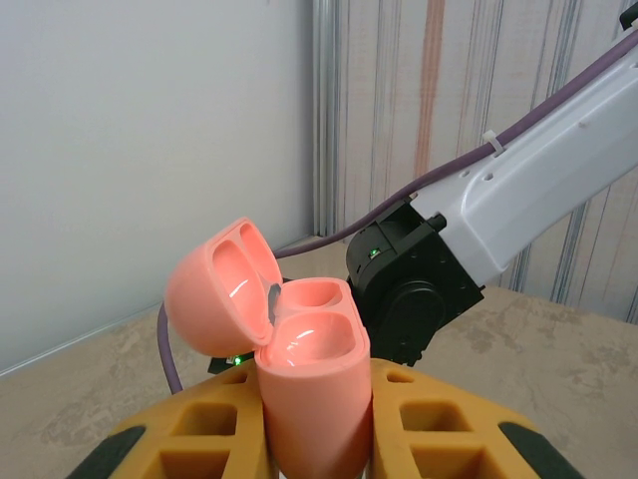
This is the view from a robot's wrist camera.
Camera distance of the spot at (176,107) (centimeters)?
It's 70.4 centimeters away.
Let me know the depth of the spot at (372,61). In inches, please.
About 32.7 inches.
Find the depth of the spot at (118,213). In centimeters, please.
Its depth is about 67.0 centimeters.
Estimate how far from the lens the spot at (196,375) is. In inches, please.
It's about 19.8 inches away.
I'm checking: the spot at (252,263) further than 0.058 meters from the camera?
Yes.
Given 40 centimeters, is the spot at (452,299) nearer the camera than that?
Yes.
